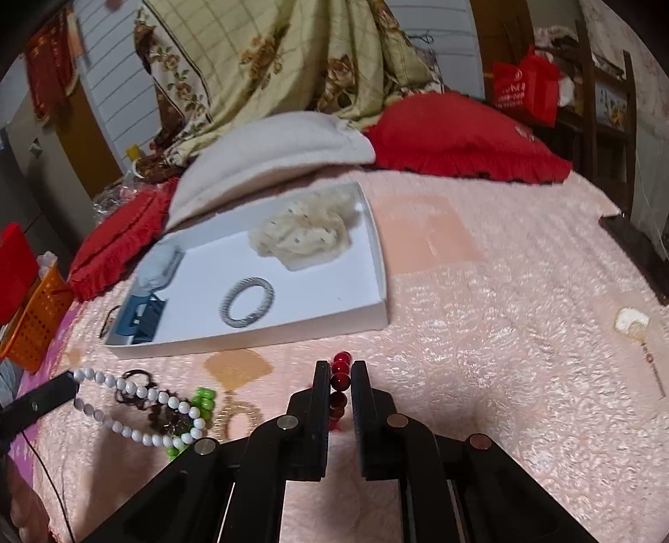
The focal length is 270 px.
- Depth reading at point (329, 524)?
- 10.8 cm
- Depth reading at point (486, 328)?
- 18.2 cm
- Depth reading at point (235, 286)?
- 28.1 cm
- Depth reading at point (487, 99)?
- 88.7 cm
